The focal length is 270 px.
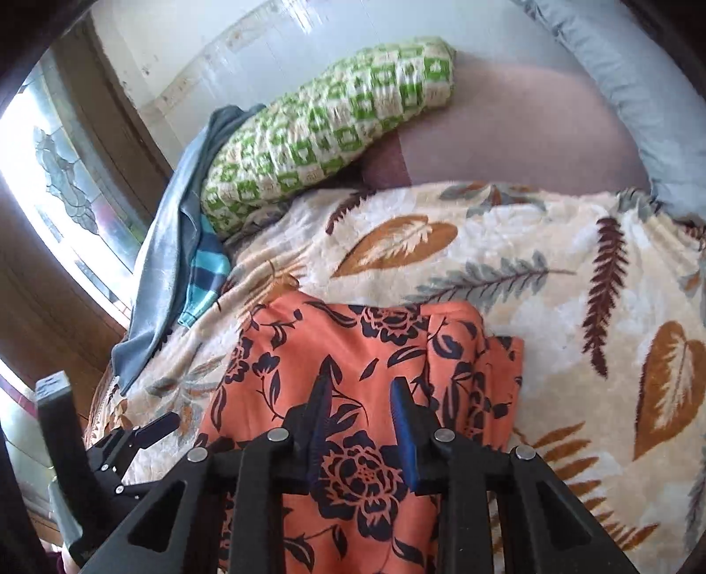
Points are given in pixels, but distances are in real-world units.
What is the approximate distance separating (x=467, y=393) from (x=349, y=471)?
0.086m

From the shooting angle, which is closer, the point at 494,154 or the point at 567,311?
the point at 567,311

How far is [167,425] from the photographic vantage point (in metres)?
0.199

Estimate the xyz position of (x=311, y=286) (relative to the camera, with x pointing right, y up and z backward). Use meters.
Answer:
(-0.059, 0.031, -0.348)

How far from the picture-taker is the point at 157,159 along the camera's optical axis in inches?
29.35

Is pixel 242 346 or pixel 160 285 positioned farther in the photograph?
pixel 160 285

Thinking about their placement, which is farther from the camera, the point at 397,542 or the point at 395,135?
the point at 395,135

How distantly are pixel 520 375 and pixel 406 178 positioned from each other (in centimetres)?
37.5

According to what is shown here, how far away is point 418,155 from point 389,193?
84 mm

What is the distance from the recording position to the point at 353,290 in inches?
12.54

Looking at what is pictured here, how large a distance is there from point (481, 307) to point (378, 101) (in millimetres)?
315

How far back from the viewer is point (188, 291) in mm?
415

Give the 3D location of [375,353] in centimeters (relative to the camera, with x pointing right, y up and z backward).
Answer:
(1.3, -3.1, -19.5)

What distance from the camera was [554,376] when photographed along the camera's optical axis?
18.0 centimetres

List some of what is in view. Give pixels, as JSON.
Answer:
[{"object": "window", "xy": [53, 186]}]

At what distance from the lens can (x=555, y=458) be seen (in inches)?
5.55

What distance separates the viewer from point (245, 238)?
0.479 m

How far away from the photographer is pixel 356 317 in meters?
0.222
